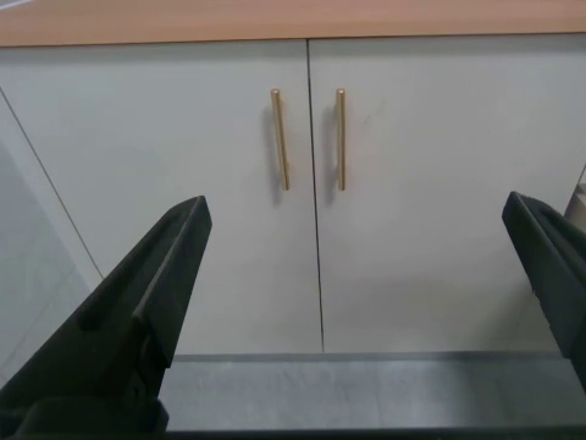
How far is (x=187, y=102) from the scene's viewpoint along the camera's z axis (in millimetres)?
536

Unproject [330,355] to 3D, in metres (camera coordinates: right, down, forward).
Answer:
(0.090, 0.332, 0.969)

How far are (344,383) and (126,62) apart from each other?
0.789 meters

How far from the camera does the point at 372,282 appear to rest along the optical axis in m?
0.727

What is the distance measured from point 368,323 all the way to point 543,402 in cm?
46.0

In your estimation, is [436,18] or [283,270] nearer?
[436,18]

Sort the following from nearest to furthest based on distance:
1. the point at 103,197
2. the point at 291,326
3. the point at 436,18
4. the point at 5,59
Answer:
the point at 436,18 < the point at 5,59 < the point at 103,197 < the point at 291,326

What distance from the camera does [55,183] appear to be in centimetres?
64.0

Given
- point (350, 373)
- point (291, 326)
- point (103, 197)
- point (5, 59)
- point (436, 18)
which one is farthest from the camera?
point (350, 373)

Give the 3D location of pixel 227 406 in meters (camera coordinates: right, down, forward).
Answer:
(-0.150, 0.427, 0.920)

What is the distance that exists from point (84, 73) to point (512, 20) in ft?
1.717

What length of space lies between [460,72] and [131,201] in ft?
1.683

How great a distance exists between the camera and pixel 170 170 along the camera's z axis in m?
0.606

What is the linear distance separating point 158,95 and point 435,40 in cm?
35.4

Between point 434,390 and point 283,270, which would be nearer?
point 283,270

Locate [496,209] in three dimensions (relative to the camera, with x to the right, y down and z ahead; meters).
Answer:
(0.319, -0.016, 0.602)

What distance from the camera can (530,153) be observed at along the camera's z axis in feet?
1.767

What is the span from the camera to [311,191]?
23.98 inches

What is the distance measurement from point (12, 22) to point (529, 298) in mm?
919

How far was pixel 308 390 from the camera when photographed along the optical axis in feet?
3.049

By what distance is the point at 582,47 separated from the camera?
0.448m

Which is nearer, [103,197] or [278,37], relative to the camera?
[278,37]

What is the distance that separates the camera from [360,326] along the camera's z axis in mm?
812
